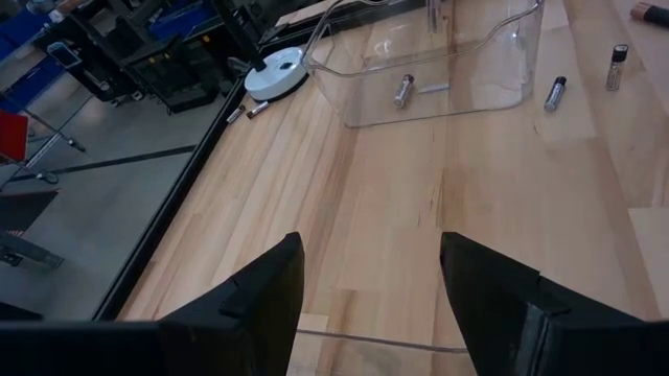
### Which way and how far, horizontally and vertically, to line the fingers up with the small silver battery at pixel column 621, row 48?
Correction is 0.243 meters right and 0.073 meters up.

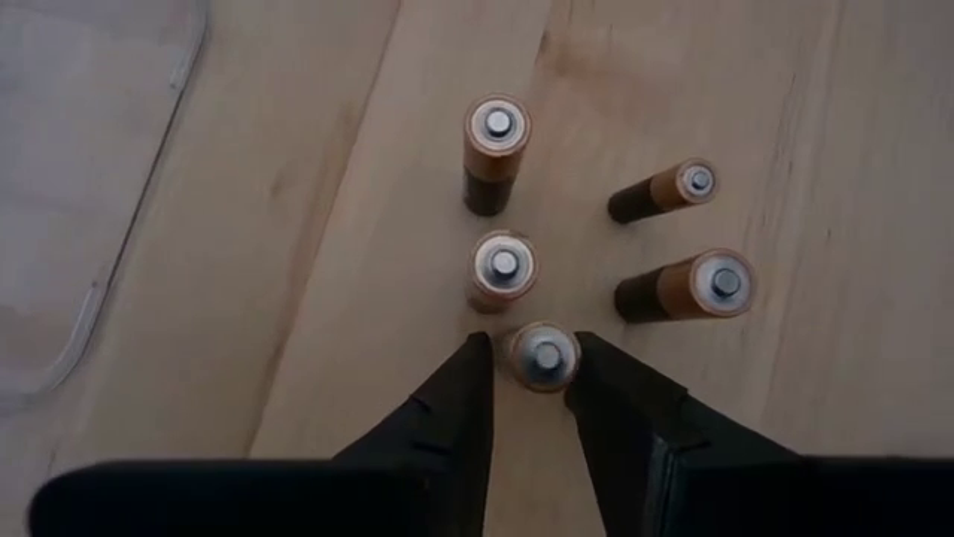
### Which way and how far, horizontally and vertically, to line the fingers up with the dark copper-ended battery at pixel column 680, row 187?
Correction is 0.033 meters right and 0.037 meters up.

